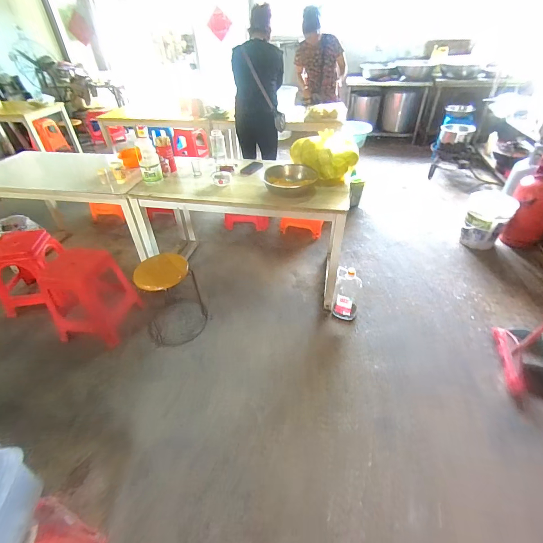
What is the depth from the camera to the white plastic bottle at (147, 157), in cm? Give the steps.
Opposite edges: (142, 137), (154, 182)
True size across the line of sight ~ 25.0 cm
Apparent size = sqrt((154 - 142)**2 + (182 - 137)**2) = 47 px
Focal length ~ 310 px
Depth = focal length * true size / apparent size = 310 * 25.0 / 47 = 164.9 cm
